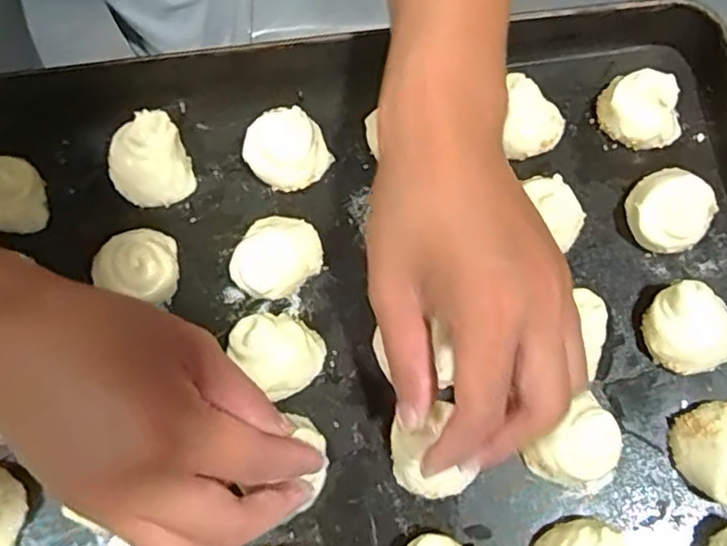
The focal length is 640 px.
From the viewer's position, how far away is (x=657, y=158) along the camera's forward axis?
34.9 centimetres

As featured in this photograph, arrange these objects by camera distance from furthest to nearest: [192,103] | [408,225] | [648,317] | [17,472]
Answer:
1. [192,103]
2. [17,472]
3. [648,317]
4. [408,225]

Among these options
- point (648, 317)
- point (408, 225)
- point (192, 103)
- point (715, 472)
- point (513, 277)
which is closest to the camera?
point (513, 277)

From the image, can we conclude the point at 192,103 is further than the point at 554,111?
Yes

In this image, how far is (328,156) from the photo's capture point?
36.9 centimetres

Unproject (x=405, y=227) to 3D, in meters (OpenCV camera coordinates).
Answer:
(0.016, -0.017, 0.245)

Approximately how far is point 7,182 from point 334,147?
17.4 cm

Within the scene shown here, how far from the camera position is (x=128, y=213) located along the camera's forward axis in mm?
380

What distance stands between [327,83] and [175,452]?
22.7cm

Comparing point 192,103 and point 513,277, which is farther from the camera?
point 192,103

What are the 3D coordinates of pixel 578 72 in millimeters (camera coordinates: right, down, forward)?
(128, -119, 366)

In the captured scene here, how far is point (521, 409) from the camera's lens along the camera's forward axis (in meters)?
0.244

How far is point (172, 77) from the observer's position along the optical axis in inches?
15.54

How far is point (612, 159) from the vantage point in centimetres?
35.7

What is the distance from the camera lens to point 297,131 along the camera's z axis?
361 mm

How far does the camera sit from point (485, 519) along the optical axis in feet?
1.010

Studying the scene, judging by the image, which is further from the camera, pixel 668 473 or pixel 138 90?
pixel 138 90

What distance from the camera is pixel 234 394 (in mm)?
281

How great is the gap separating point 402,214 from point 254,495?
0.132 m

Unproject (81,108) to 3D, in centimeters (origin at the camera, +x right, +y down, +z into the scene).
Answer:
(-16.7, -9.9, 39.9)

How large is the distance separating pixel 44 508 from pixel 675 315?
0.325m

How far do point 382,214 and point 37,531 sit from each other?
236 millimetres

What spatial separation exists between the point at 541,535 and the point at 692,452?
0.082 m
